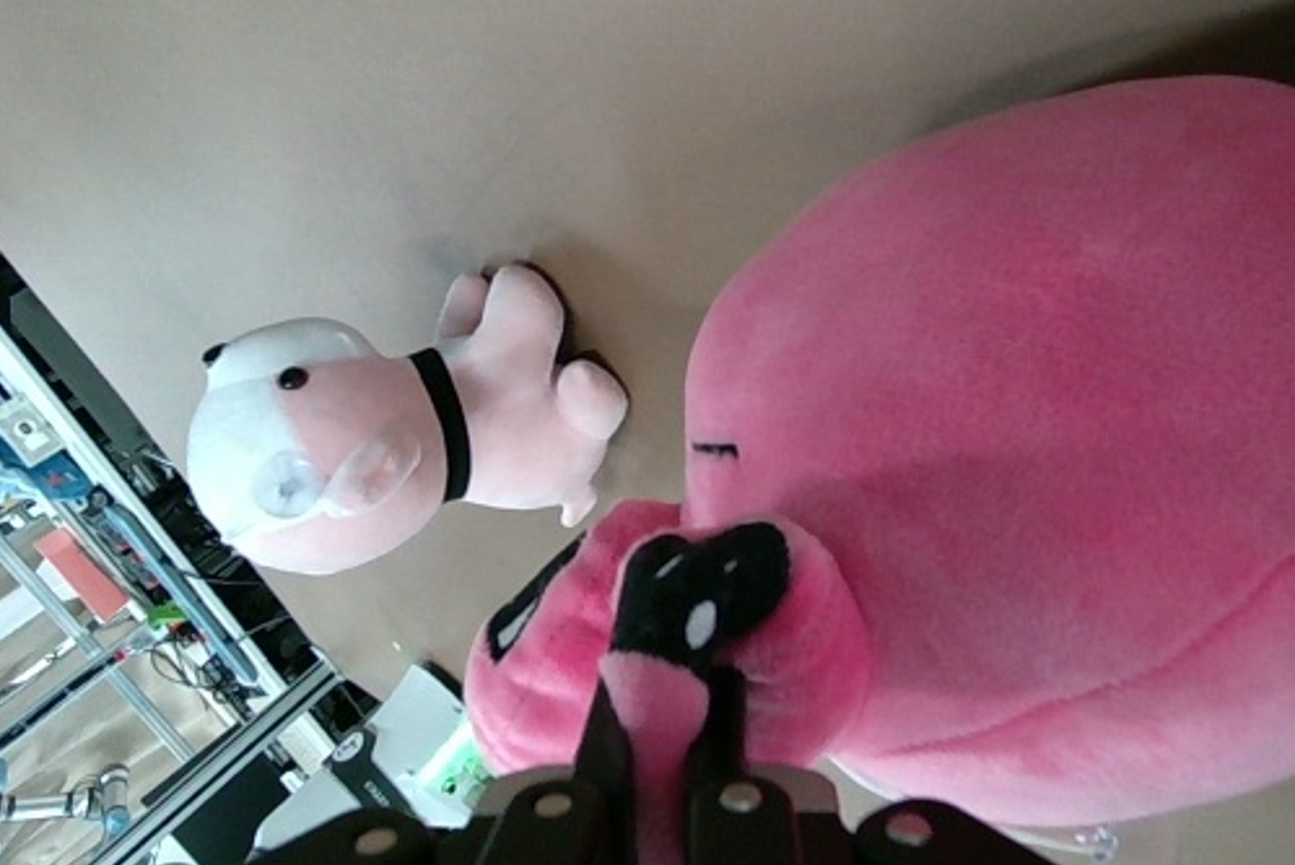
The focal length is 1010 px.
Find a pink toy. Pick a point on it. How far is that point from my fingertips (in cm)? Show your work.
Where the fingertips would meet: at (671, 718), depth ~ 16.4 cm
Pink toy: at (1127, 432), depth ~ 16.3 cm
Forward = object depth - fingertip depth = 16.3 - 16.4 = -0.1 cm
Right of the fingertips ~ 7.4 cm
Down from the fingertips ~ -4.7 cm
Straight-line distance = sqrt(forward**2 + right**2 + down**2) = sqrt((-0.1)**2 + 7.4**2 + (-4.7)**2) = 8.8 cm
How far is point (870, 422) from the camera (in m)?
0.178
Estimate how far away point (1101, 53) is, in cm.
24.6
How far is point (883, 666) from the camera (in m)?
0.167
